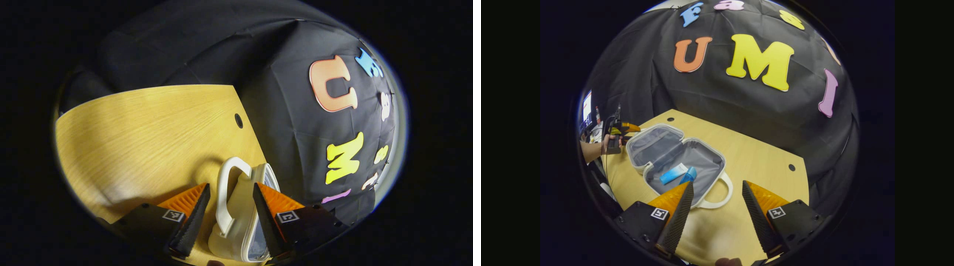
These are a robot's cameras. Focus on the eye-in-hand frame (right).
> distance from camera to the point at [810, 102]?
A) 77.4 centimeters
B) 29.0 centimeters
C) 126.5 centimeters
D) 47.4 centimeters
D
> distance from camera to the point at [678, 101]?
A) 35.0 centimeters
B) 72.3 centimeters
B
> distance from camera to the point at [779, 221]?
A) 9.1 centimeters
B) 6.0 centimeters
B
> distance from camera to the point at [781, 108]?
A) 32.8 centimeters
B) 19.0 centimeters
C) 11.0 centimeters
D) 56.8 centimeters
D
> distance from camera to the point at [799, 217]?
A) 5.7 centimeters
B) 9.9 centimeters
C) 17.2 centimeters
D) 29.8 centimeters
A
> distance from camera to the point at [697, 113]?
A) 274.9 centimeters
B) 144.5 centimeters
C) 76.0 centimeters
C
